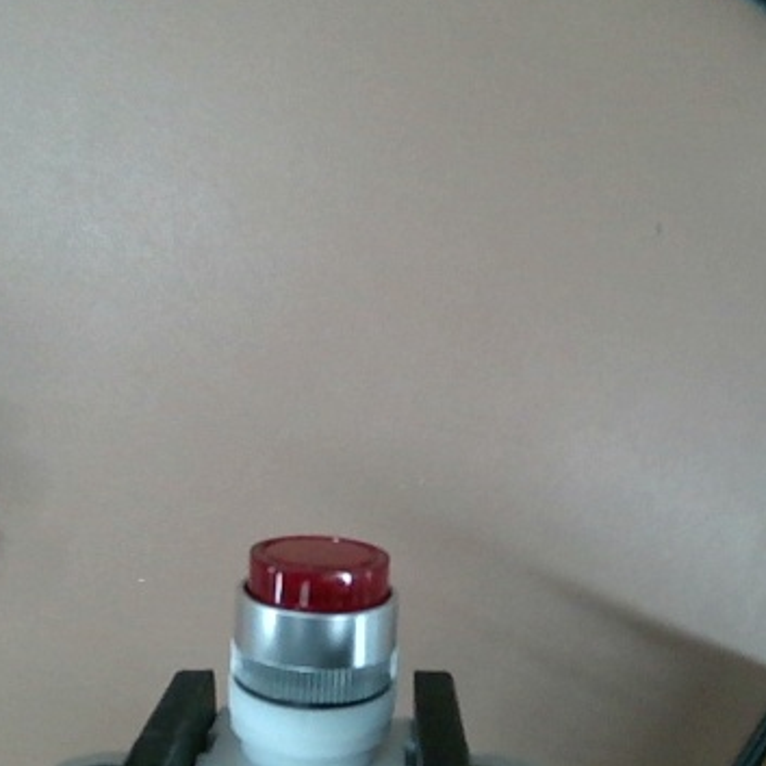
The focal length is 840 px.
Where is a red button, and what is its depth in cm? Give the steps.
Location: (315, 573)
Edge pixels: (250, 575), (387, 575)
Apparent span = 387 - 250 = 137 px
Real span ~ 2.3 cm
Distance = focal length * real span / apparent span = 840 * 2.3 / 137 = 14.1 cm
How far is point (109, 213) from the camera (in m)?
0.400
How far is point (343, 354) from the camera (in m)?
0.415
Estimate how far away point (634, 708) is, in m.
0.444
